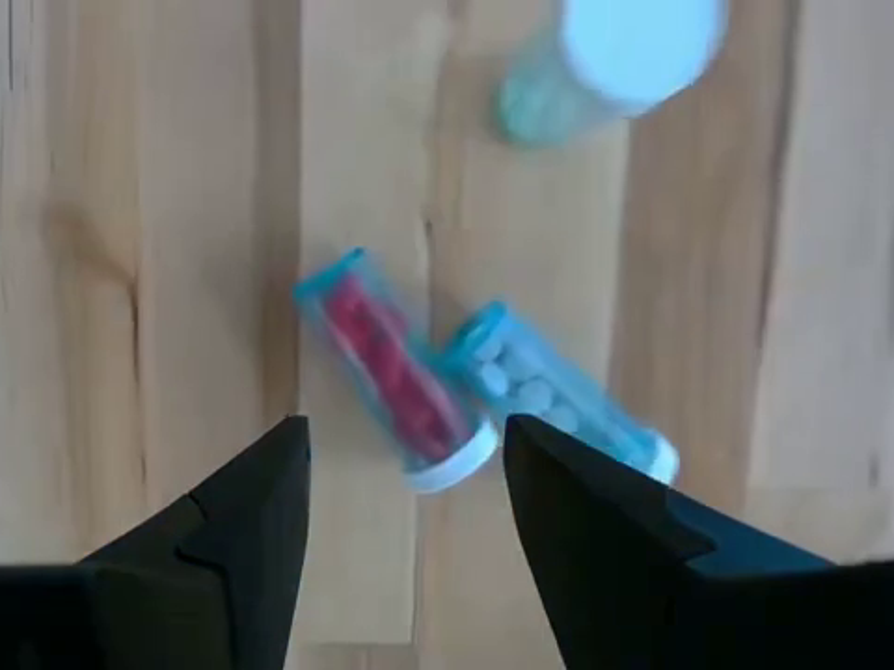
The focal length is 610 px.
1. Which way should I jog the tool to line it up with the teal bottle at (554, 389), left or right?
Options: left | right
right
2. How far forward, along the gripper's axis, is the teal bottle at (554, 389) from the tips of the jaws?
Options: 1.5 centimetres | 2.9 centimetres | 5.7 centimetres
5.7 centimetres
